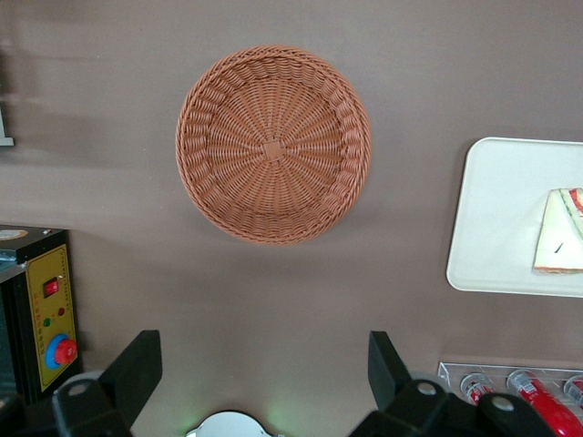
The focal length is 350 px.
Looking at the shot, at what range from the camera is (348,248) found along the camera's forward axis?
621 millimetres

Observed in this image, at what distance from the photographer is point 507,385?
670mm

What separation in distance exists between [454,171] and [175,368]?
24.83 inches

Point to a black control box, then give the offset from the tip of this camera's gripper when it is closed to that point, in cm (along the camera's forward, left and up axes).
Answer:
(42,301), offset (40.6, 39.6, -7.5)

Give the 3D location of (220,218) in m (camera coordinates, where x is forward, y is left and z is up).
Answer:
(0.562, 0.116, 0.007)

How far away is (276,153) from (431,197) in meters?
0.270

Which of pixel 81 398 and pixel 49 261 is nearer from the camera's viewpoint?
pixel 81 398

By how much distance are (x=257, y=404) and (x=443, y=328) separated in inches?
15.49

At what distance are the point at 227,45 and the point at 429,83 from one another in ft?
1.053

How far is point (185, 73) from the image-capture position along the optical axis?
0.557 m

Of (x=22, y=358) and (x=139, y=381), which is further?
(x=22, y=358)

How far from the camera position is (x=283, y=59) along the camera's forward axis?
1.644ft

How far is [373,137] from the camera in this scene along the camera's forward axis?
22.57 inches

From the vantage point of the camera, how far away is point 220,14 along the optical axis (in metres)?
0.535

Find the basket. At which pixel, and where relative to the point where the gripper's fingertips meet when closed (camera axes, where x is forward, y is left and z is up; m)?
(273,144), offset (0.403, 0.020, 0.179)

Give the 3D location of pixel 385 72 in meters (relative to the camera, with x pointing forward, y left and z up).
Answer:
(0.549, -0.143, 0.236)

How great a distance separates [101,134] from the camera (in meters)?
0.585

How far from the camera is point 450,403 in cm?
10.1
